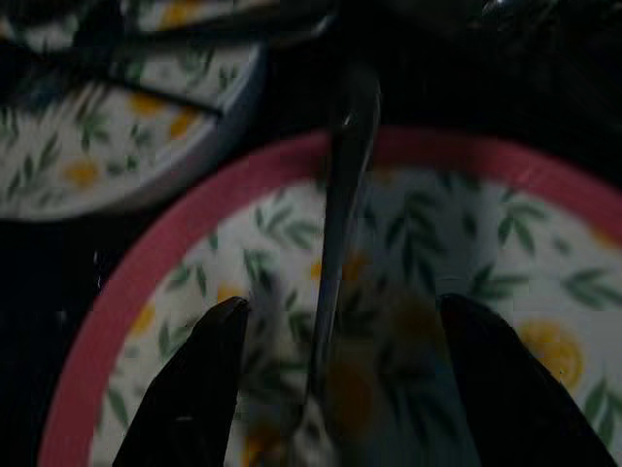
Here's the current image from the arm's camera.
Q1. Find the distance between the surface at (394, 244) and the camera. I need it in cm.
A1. 13.0 cm

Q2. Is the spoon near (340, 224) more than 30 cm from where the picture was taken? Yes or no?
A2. no

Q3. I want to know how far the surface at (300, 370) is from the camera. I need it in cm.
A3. 12.4 cm

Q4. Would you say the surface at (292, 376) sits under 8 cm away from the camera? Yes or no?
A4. no

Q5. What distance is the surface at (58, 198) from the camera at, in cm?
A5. 13.8 cm

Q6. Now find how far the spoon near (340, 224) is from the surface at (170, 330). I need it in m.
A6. 0.070 m

